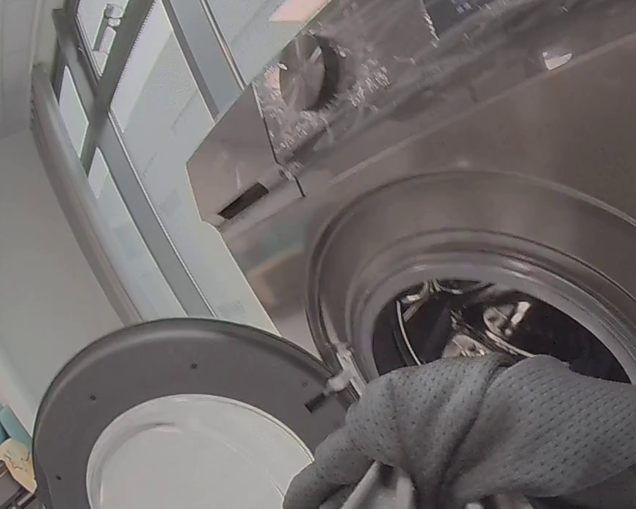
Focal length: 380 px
<question>Estimate the real-world distance between pixel (496, 106) and pixel (439, 59). Report lengths in cm. Tell me briefly.</question>
<answer>4.4 cm</answer>
<question>Pixel (289, 111) and pixel (487, 191): which is further from the camera? Answer in a sentence.</question>
<answer>That's pixel (289, 111).</answer>
<question>Which one is more distant from the lens: pixel (439, 59) or pixel (235, 203)? Answer in a sentence.</question>
<answer>That's pixel (235, 203).</answer>
<question>Has pixel (210, 330) got more than 56 cm of space between it and the camera?</question>
<answer>no</answer>
